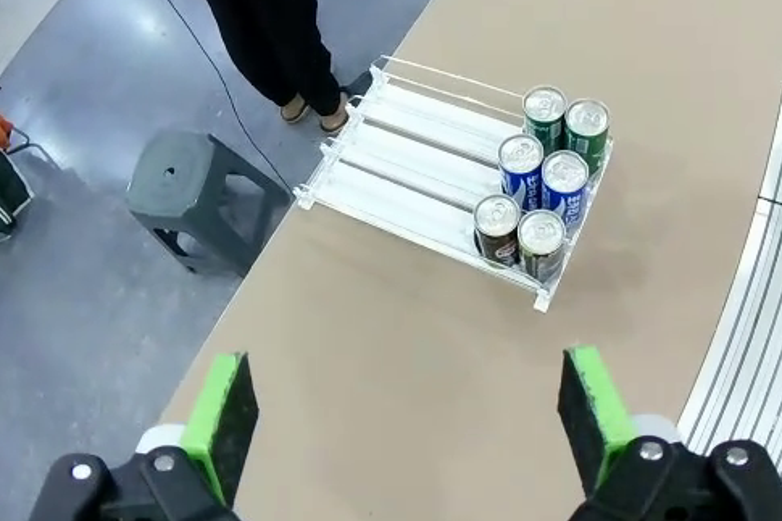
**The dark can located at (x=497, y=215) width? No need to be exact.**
44 mm

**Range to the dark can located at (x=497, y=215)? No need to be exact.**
632 mm

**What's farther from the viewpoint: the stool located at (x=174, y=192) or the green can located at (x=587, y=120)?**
the stool

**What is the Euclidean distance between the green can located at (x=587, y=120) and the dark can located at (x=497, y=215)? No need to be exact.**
152 mm

